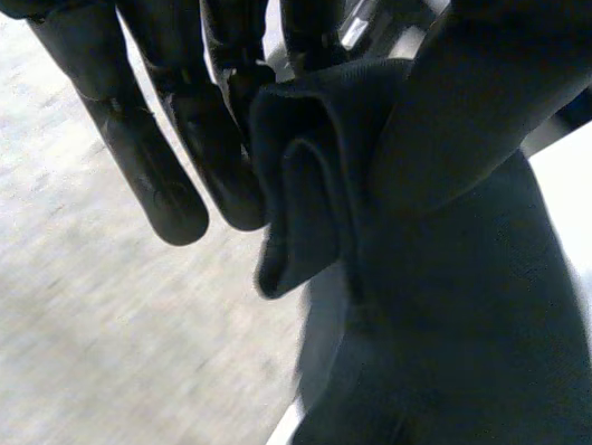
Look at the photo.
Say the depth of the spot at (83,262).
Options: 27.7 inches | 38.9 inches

27.7 inches

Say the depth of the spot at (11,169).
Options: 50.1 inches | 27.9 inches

27.9 inches

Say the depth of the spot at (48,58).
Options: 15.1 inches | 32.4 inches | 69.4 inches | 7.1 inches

32.4 inches

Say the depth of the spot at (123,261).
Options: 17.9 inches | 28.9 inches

28.9 inches

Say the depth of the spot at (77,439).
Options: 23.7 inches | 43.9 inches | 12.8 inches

23.7 inches

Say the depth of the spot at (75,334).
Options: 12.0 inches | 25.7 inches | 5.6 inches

25.7 inches

